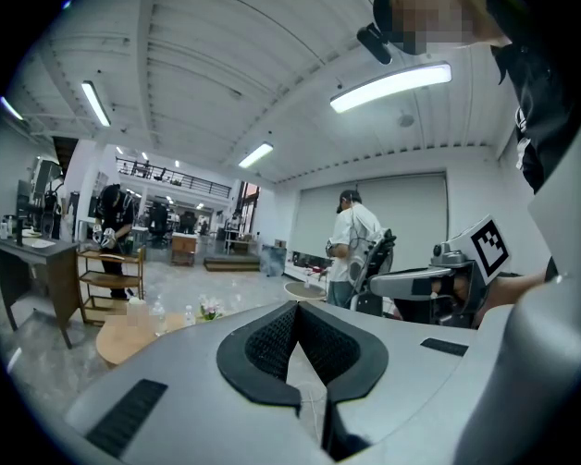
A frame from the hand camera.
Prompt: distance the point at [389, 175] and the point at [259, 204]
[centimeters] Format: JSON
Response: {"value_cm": 434.6}

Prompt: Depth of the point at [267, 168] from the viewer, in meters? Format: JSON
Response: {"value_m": 3.586}

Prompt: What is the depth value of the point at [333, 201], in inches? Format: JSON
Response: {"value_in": 127.0}

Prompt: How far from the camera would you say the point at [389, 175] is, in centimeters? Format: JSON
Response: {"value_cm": 218.3}

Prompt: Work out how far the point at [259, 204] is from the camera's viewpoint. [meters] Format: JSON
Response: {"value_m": 5.291}

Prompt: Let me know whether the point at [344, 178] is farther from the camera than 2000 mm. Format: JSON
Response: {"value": true}

